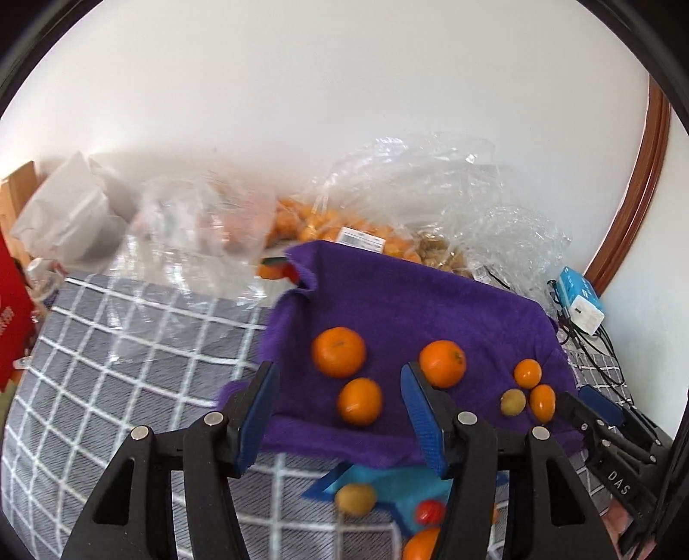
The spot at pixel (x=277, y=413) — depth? 0.147m
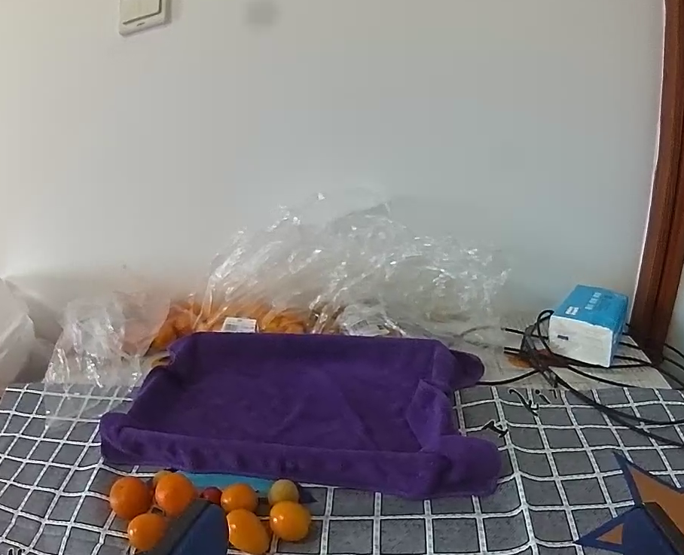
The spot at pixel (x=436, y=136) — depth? 0.633m
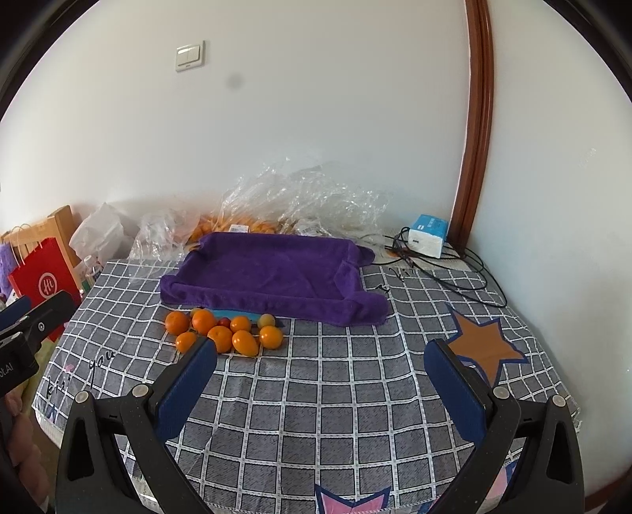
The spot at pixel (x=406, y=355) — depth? 0.314m
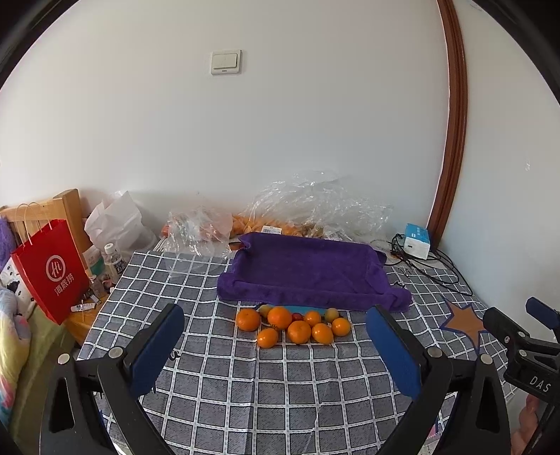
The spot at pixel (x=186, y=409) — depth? 0.195m
